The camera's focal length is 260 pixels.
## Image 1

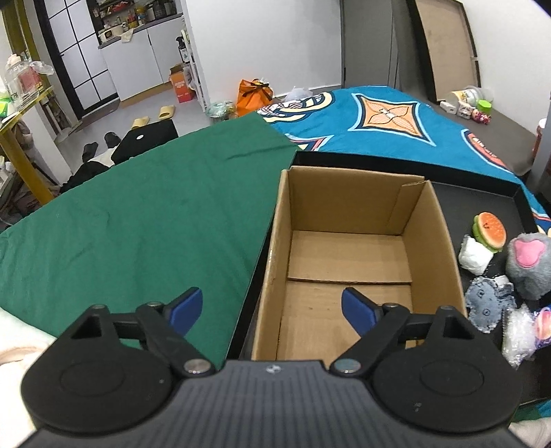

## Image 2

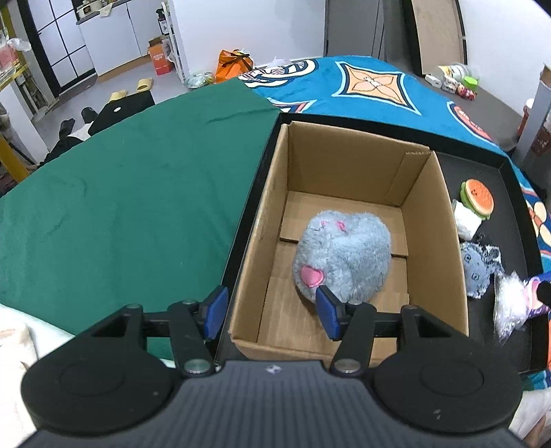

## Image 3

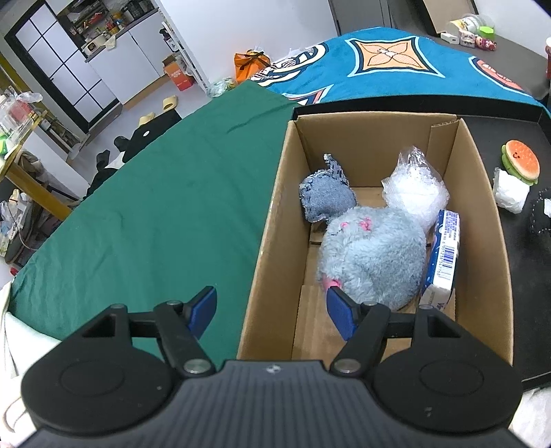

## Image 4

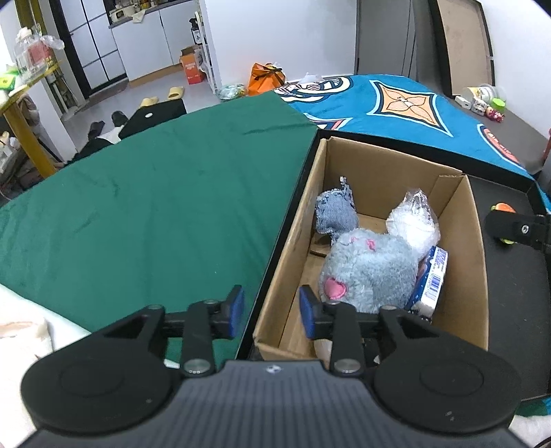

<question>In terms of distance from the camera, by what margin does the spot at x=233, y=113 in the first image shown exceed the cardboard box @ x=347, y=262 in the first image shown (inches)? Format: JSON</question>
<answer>{"estimate_in": 40.4}</answer>
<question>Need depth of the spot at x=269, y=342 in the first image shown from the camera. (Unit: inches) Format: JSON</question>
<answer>{"estimate_in": 7.2}</answer>
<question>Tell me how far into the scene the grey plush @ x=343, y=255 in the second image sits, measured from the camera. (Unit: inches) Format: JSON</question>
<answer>{"estimate_in": 7.0}</answer>
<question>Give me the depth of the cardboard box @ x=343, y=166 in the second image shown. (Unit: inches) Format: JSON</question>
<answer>{"estimate_in": 10.0}</answer>
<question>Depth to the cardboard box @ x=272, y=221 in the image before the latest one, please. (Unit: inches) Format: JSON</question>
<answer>{"estimate_in": 6.5}</answer>
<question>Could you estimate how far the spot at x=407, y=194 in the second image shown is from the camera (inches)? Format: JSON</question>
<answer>{"estimate_in": 10.3}</answer>
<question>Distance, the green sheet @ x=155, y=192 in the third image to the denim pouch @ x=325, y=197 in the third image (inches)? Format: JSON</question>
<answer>{"estimate_in": 12.7}</answer>
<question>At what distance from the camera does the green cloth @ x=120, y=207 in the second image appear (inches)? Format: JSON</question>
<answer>{"estimate_in": 13.1}</answer>
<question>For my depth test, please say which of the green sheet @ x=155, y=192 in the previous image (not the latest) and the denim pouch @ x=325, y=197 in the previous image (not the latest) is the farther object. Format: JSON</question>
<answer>{"estimate": "green sheet"}</answer>
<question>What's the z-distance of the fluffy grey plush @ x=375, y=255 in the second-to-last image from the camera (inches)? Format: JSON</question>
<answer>{"estimate_in": 5.9}</answer>
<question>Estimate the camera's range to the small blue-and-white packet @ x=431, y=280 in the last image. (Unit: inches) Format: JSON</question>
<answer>{"estimate_in": 6.8}</answer>
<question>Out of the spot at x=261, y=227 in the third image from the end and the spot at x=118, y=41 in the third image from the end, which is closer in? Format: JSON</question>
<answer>{"estimate": "spot at x=261, y=227 in the third image from the end"}</answer>
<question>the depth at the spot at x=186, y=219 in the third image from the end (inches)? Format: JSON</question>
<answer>{"estimate_in": 12.2}</answer>
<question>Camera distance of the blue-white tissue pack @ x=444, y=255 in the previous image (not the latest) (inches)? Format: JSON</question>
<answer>{"estimate_in": 5.7}</answer>
